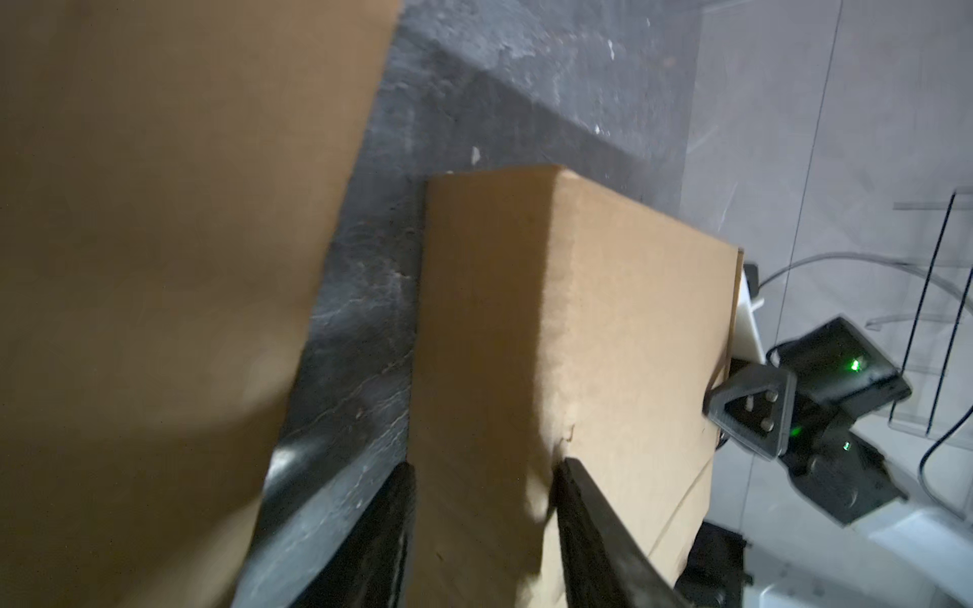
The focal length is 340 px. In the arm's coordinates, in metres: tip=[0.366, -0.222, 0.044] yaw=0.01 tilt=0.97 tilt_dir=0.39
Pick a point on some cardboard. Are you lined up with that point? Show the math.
Cardboard: at (606, 364)
Where the gripper would land if lowered vertically: (483, 484)
Error right in the image ≈ 0.038 m
Error up in the image ≈ 0.026 m
Image right, in the arm's axes = (cos(yaw), sin(yaw)) = (cos(0.01), sin(0.01)) = (1.000, 0.010)
Image up, in the arm's axes = (-sin(yaw), cos(yaw)) = (-0.010, 1.000)
Move = error right * image right + error up * image up = 0.038 * (1.000, 0.010) + 0.026 * (-0.010, 1.000) = (0.038, 0.026) m
Goal = tip + move = (0.366, -0.222) + (0.038, 0.026) = (0.404, -0.196) m
Distance to move = sqrt(0.038^2 + 0.026^2) = 0.046 m
Lined up (within 0.02 m)? 0.046 >= 0.02, so no
